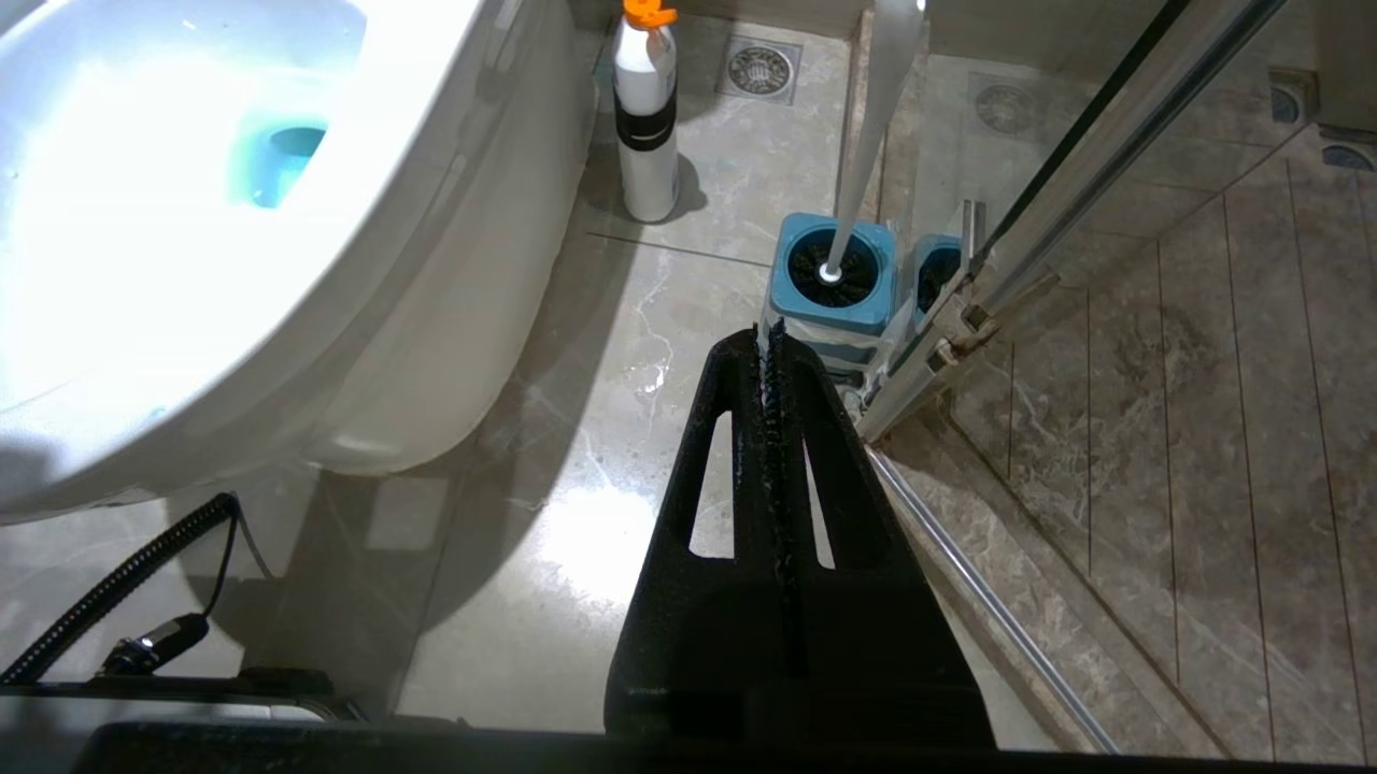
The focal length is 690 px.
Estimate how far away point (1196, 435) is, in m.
0.72
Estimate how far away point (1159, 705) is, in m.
0.63
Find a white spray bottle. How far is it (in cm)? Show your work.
Position in the image: (648, 71)
Edges: (615, 111), (676, 111)
Apparent size = 676 - 615 = 61 px
True size ~ 5.7 cm
Distance from the camera = focal length * true size / apparent size = 690 * 5.7 / 61 = 64.5 cm
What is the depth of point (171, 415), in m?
0.29
